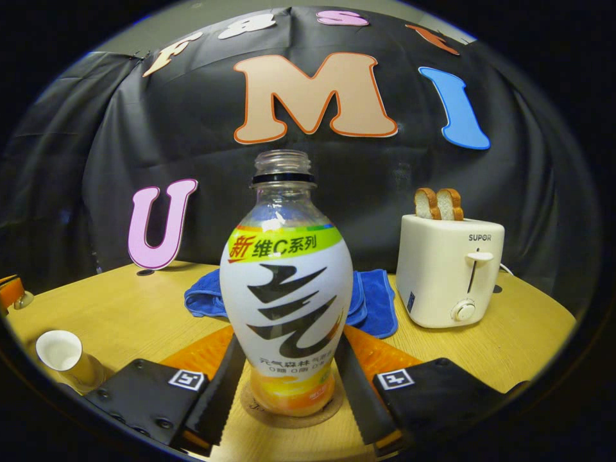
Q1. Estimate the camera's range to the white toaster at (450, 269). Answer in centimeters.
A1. around 21.6 cm

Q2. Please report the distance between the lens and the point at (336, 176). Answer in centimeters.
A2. around 48.5 cm

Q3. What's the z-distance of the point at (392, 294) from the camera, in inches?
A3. around 14.1 in

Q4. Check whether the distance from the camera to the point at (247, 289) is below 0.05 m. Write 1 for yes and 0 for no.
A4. 0

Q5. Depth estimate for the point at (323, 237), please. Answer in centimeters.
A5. around 8.8 cm

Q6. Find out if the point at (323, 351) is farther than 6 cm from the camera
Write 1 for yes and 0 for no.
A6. 1

